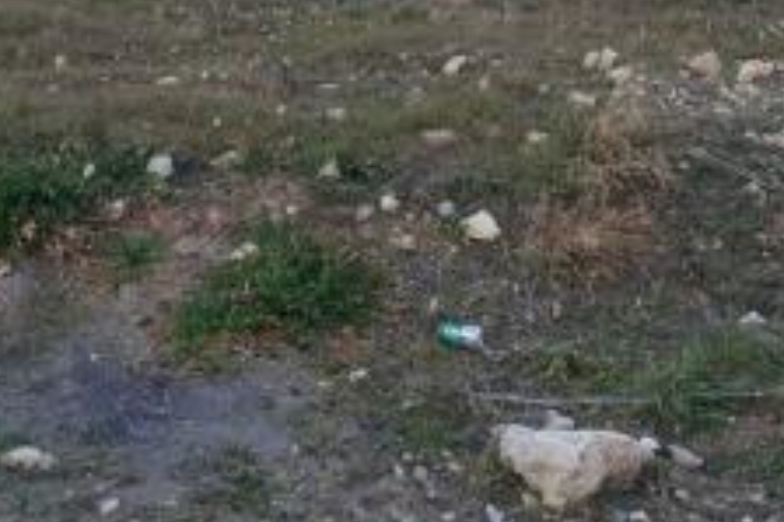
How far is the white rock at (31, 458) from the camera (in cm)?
398.1
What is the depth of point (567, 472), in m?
3.842
